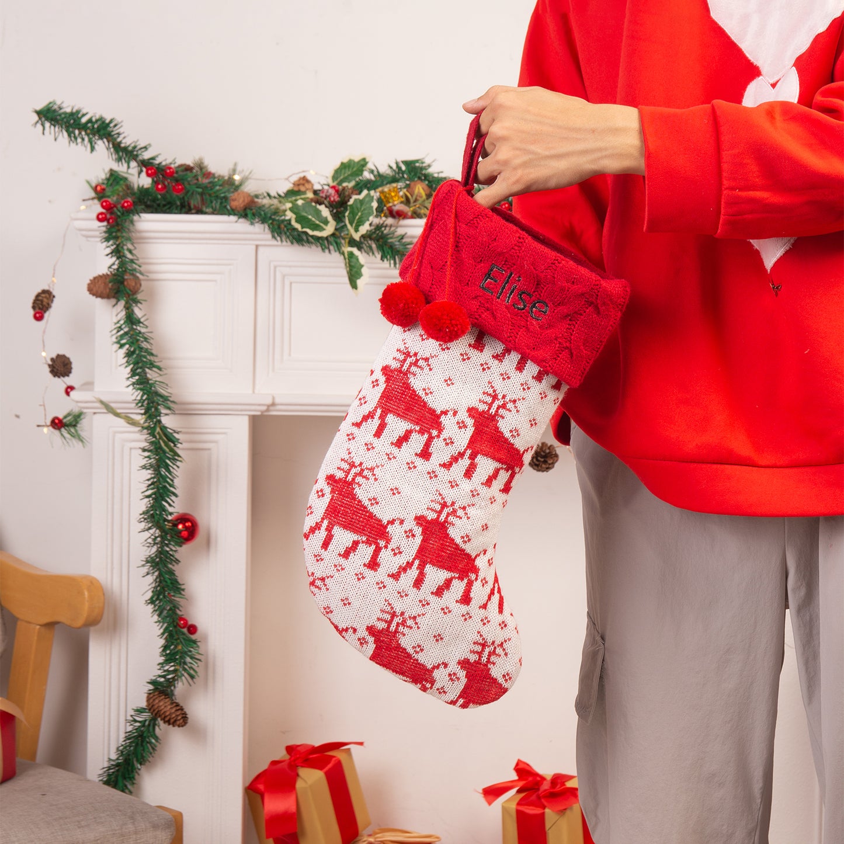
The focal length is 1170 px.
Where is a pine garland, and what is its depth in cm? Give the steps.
Pixel: (150, 369)
Edge pixels: (110, 784), (231, 172)
Size in pixels = sqrt((231 - 110)^2 + (784 - 172)^2) = 624 px
Actual size ≈ 77.7 cm
Distance from the camera = focal length * actual size / size in pixels = 1170 * 77.7 / 624 = 145.7 cm
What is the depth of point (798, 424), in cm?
92.6
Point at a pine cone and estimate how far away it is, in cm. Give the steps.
Pixel: (107, 286)
Edge pixels: (88, 287), (140, 284)
Size in pixels = sqrt((140 - 88)^2 + (287 - 284)^2) = 52 px
Actual size ≈ 6.4 cm
Distance from the camera = focal length * actual size / size in pixels = 1170 * 6.4 / 52 = 144.0 cm
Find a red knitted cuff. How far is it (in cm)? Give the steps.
Pixel: (515, 282)
Edge pixels: (426, 223), (604, 341)
Size in pixels = sqrt((604 - 426)^2 + (341 - 223)^2) = 214 px
Actual size ≈ 17.4 cm
Distance from the camera = focal length * actual size / size in pixels = 1170 * 17.4 / 214 = 95.1 cm
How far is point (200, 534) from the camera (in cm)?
150.8
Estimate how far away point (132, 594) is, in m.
1.500
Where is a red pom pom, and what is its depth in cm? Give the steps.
Pixel: (444, 320)
Edge pixels: (419, 318), (471, 324)
Size in pixels = sqrt((471 - 419)^2 + (324 - 318)^2) = 52 px
Actual size ≈ 4.2 cm
Distance from the camera = focal length * actual size / size in pixels = 1170 * 4.2 / 52 = 94.5 cm
